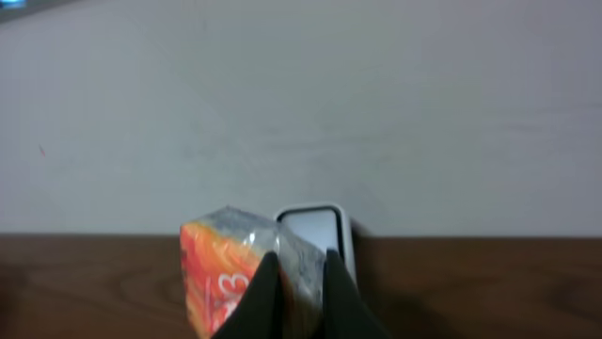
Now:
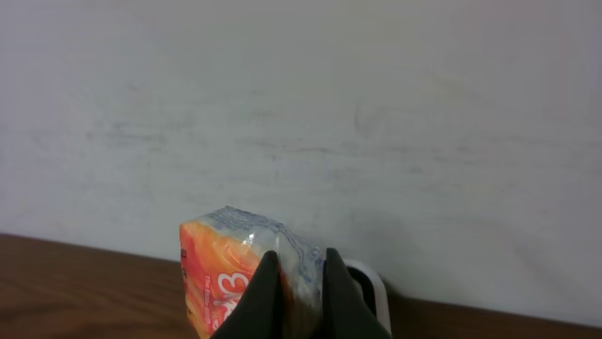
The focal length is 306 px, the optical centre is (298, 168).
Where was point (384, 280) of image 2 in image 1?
[362, 227]
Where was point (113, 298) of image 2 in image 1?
hidden
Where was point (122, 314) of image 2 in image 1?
hidden
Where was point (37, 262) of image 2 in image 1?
[134, 249]
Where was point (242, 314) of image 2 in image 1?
on the gripper
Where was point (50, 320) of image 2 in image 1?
[154, 275]
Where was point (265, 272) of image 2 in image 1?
on the gripper
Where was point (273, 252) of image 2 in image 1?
on the gripper
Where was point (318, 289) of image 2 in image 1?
on the gripper
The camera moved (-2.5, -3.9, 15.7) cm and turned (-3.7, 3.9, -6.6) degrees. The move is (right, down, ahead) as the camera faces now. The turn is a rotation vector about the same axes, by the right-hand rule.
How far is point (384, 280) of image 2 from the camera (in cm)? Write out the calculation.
Match in image 1: (362, 227)
Lens distortion: small
Without the rotation = (362, 227) rotated by (3.7, -3.9, 6.6) degrees = (334, 212)
Shift in y = 212 - 280 = -68 px
Pixels from centre = 212 - 168 = 44 px
Depth = (focal length * move down - pixels from centre * move ahead) / shift = (306 * (-3.9) - 44 * 15.7) / (-68) = (-1193.4 - 690.8) / (-68) = -1884.2 / (-68) = 27.7 cm
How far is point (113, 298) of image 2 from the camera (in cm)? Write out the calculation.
Match in image 1: hidden, so can't triangulate
Depth ~ 29.6 cm
